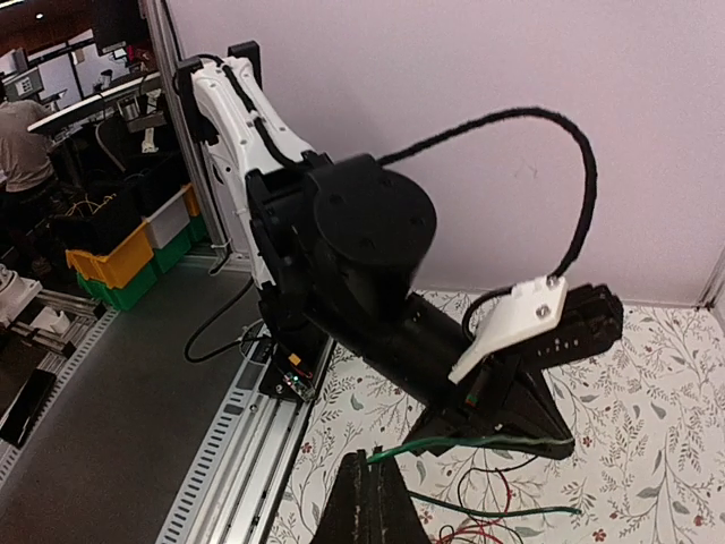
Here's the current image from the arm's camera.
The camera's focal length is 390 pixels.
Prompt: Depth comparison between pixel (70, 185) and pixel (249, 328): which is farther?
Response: Pixel (70, 185).

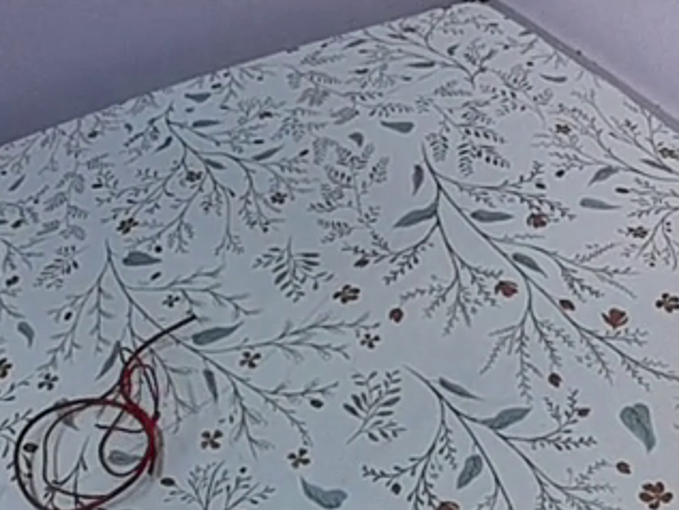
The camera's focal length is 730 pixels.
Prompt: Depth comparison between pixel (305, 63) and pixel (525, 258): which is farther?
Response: Pixel (305, 63).

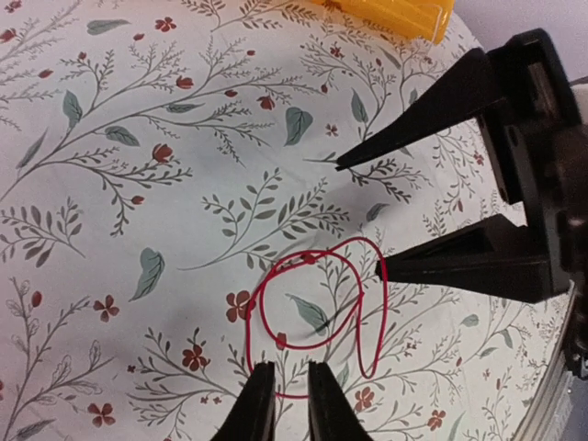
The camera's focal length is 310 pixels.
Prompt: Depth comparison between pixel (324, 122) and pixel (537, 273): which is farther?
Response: Pixel (324, 122).

